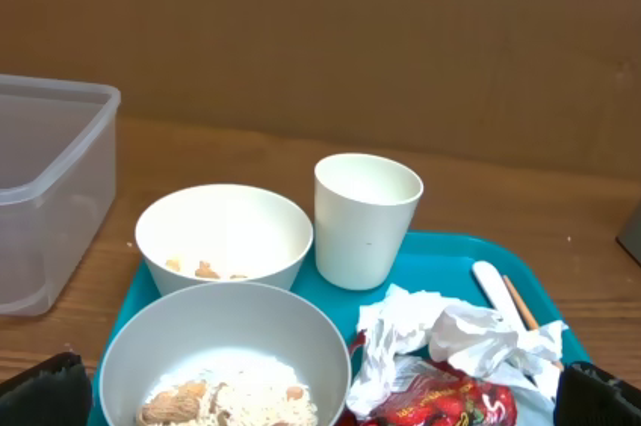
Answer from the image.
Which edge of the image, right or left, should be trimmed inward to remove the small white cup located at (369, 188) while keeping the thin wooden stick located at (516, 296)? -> left
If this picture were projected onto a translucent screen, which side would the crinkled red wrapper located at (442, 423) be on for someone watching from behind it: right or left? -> left
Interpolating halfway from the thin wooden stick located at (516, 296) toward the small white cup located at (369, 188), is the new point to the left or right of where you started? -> left
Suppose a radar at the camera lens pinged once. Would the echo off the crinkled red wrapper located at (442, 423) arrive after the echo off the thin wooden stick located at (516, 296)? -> no
